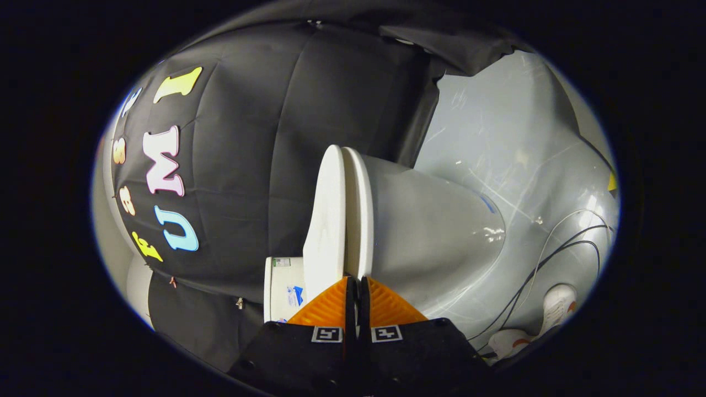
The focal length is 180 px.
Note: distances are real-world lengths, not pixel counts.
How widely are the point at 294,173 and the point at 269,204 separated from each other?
19.5cm

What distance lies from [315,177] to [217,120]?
0.503 m

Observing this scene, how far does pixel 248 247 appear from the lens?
799 mm

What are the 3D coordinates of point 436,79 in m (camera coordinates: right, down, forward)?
(0.336, -0.620, 0.527)

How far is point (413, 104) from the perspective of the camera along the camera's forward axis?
0.606 meters

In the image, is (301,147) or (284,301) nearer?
(284,301)

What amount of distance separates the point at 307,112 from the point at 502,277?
81.1 centimetres

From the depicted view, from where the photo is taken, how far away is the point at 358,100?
558 millimetres

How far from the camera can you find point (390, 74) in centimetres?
50.9

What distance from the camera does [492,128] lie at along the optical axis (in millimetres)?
361

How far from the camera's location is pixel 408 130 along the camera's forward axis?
651 millimetres

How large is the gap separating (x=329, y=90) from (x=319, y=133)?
0.633ft

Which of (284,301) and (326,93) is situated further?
(326,93)

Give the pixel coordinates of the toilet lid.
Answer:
(326, 221)

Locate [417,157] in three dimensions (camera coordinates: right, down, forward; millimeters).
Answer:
(233, -215, 660)

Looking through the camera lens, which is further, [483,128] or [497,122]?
[483,128]

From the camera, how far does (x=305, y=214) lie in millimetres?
784

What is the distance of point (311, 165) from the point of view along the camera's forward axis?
667 mm
